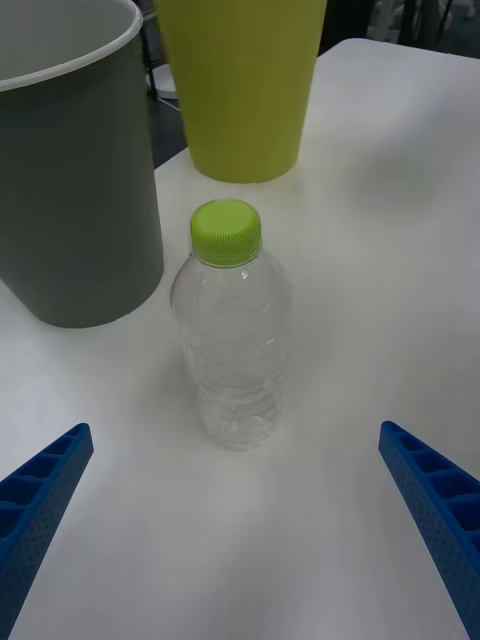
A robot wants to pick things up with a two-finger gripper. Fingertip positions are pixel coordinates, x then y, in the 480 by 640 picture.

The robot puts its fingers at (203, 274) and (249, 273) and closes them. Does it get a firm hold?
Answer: No

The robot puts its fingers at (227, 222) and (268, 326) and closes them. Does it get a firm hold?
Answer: Yes

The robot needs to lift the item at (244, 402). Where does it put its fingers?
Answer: [[163, 272], [290, 275]]

